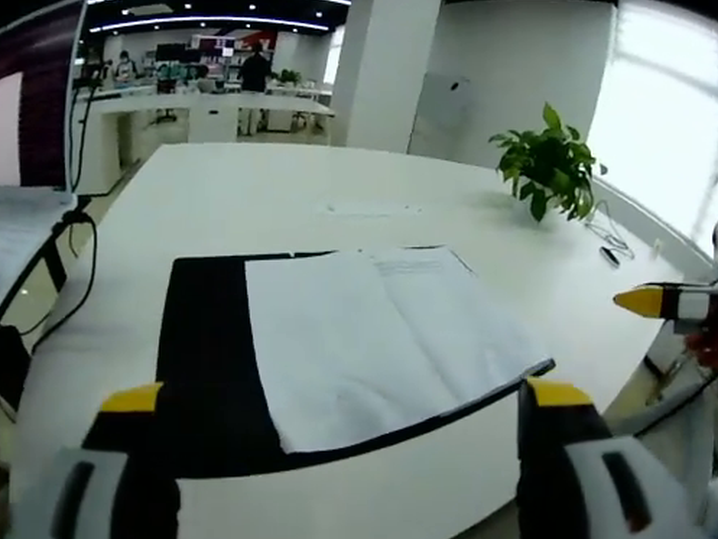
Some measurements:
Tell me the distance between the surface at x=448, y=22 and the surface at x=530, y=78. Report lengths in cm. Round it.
~168 cm
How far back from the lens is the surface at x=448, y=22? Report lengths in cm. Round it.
~291 cm
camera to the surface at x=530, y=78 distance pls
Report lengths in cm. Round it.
~216 cm
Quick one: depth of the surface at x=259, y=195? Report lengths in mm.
~630 mm
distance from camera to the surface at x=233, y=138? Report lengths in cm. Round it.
~204 cm
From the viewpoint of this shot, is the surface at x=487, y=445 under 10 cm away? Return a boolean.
False
